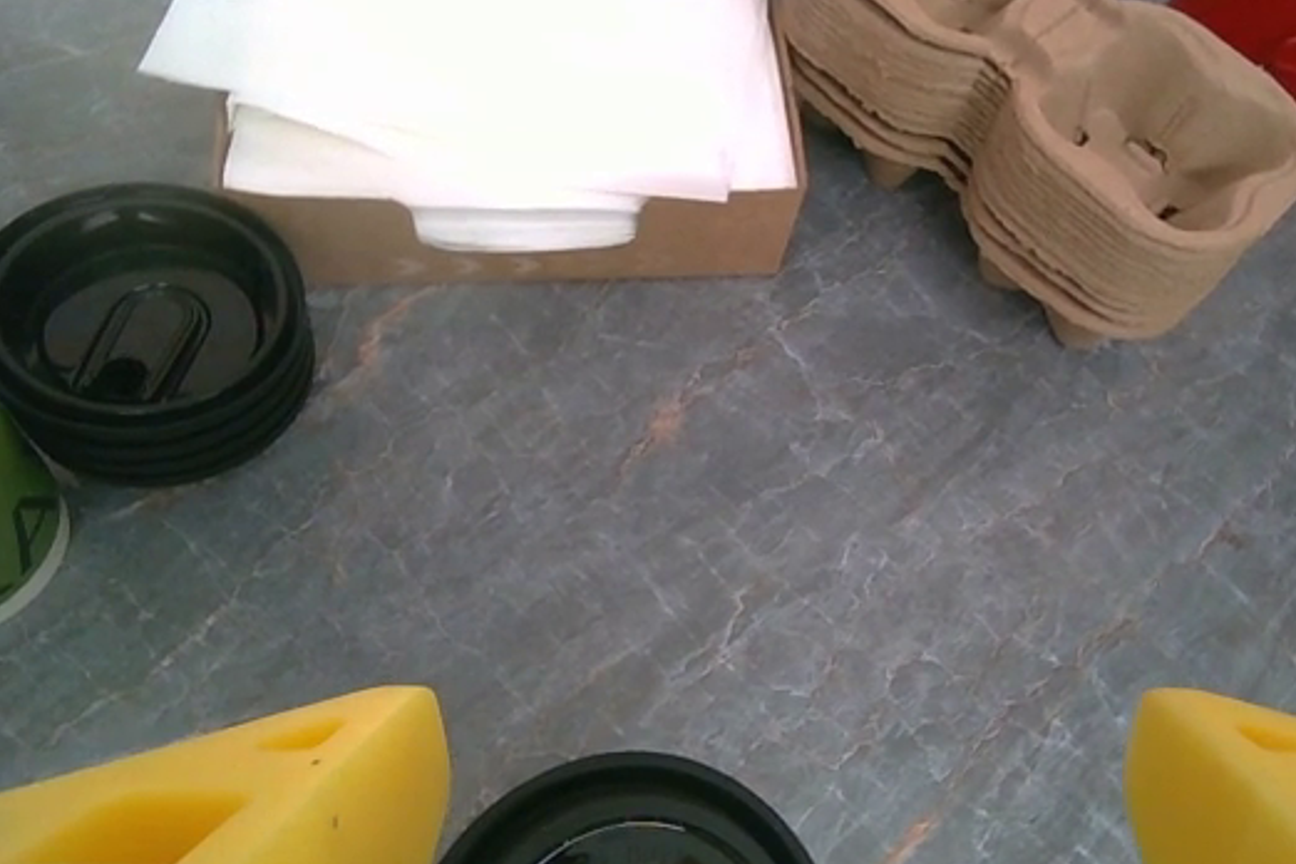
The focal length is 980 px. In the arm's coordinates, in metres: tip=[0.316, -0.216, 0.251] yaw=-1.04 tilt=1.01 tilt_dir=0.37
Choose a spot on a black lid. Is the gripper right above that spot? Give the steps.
Black lid: at (621, 860)
Spot straight below the gripper: (647, 846)
Error right in the image ≈ -0.005 m
Error up in the image ≈ -0.003 m
Image right, in the arm's axes = (cos(yaw), sin(yaw)) = (cos(-1.04), sin(-1.04)) = (0.506, -0.862)
Image up, in the arm's axes = (-sin(yaw), cos(yaw)) = (0.862, 0.506)
Move = error right × image right + error up × image up = -0.005 × (0.506, -0.862) + (-0.003) × (0.862, 0.506) = (-0.005, 0.003) m
New position = tip + move = (0.316, -0.216) + (-0.005, 0.003) = (0.311, -0.213) m
Length of the move = √((-0.005)² + 0.003²) = 0.006 m
Lined up (within 0.02 m)? 0.006 < 0.02, so yes
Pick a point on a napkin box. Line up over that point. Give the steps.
Napkin box: at (346, 244)
Spot straight below the gripper: (647, 846)
Error right in the image ≈ -0.111 m
Error up in the image ≈ 0.201 m
Image right, in the arm's axes = (cos(yaw), sin(yaw)) = (cos(-1.04), sin(-1.04)) = (0.506, -0.862)
Image up, in the arm's axes = (-sin(yaw), cos(yaw)) = (0.862, 0.506)
Move = error right × image right + error up × image up = -0.111 × (0.506, -0.862) + 0.201 × (0.862, 0.506) = (0.117, 0.197) m
New position = tip + move = (0.316, -0.216) + (0.117, 0.197) = (0.433, -0.019) m
Length of the move = √(0.117² + 0.197²) = 0.229 m
Lined up before the move (within 0.02 m)? 0.229 ≥ 0.02, so no
